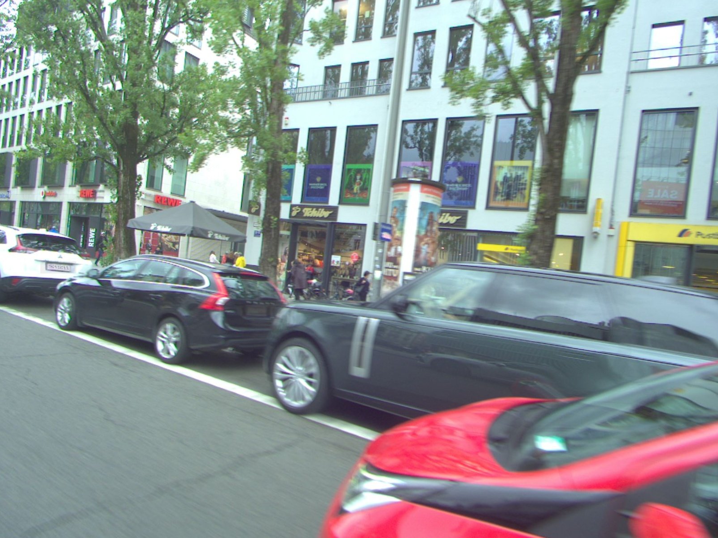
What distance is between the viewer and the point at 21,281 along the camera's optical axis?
943 centimetres

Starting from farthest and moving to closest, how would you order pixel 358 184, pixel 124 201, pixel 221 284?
pixel 358 184, pixel 124 201, pixel 221 284

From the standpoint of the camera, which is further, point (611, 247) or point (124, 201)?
point (124, 201)

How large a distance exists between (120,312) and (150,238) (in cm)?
2698

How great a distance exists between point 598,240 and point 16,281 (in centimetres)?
1646

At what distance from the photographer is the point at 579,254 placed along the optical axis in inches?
608

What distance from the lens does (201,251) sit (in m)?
34.7

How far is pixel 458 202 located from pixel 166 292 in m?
13.5

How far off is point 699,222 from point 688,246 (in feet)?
2.58

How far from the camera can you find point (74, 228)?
3393 centimetres

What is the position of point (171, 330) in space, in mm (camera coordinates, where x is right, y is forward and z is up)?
(-2636, 6258, -838)

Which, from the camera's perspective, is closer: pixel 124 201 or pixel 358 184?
pixel 124 201

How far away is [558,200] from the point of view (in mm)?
8887

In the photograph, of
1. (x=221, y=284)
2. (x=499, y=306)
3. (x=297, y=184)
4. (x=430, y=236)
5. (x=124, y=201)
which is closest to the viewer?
(x=499, y=306)

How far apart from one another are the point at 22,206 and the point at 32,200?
8.73 ft

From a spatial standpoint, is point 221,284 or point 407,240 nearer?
point 221,284

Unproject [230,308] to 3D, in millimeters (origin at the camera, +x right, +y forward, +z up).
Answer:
(-1802, 6224, -529)

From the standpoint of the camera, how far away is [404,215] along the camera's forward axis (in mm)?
11833

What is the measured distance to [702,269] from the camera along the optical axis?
16.7 m

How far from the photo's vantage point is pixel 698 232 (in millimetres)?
13913

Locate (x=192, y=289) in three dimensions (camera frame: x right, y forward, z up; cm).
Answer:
(-229, 612, -27)

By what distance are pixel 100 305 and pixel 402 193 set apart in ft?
24.8

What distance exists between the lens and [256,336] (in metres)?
6.42
